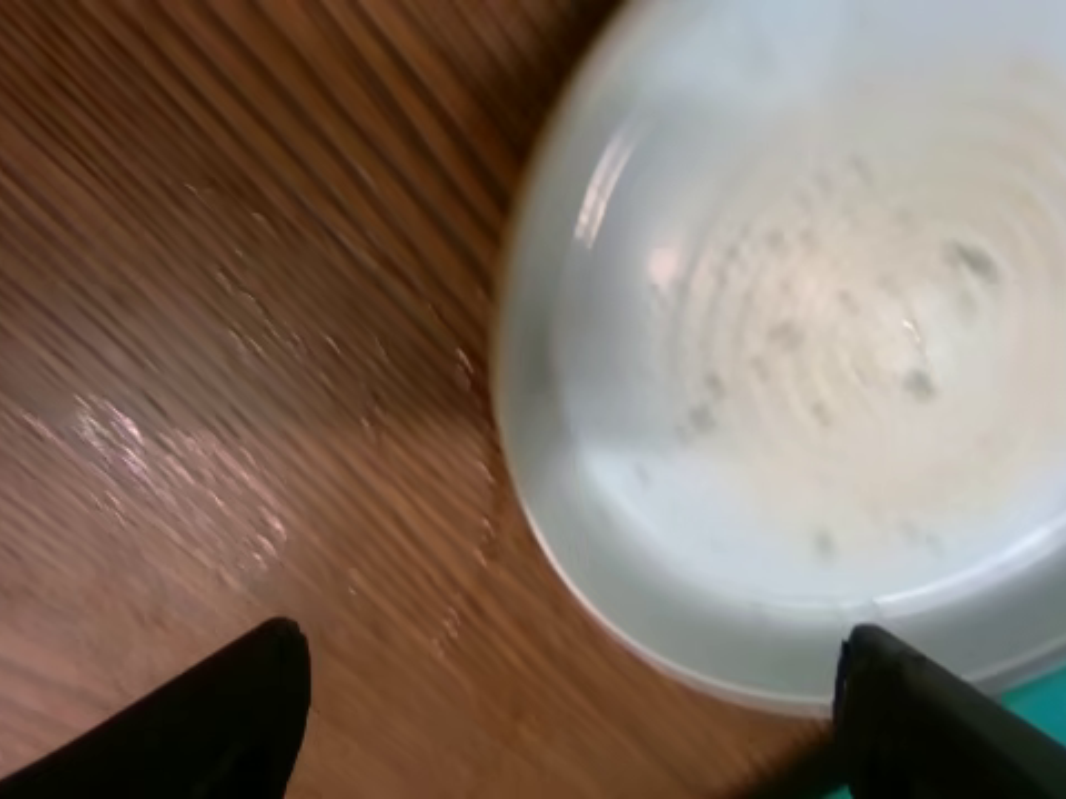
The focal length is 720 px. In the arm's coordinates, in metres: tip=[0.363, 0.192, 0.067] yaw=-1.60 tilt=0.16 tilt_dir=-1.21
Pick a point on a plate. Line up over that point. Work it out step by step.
Plate: pixel (882, 334)
Where the gripper would land: (524, 427)
Error right in the image ≈ 0.083 m
Error up in the image ≈ 0.018 m
Image right, in the arm's axes = (cos(yaw), sin(yaw)) = (cos(-1.60), sin(-1.60)) = (-0.029, -1.000)
Image up, in the arm's axes = (-sin(yaw), cos(yaw)) = (1.000, -0.029)
Move = error right * image right + error up * image up = 0.083 * (-0.029, -1.000) + 0.018 * (1.000, -0.029) = (0.016, -0.084) m
Target = tip + move = (0.363, 0.192) + (0.016, -0.084) = (0.379, 0.108) m
Length of the move = sqrt(0.016^2 + (-0.084)^2) = 0.086 m
Lined up before the move (within 0.02 m)? 0.086 >= 0.02, so no
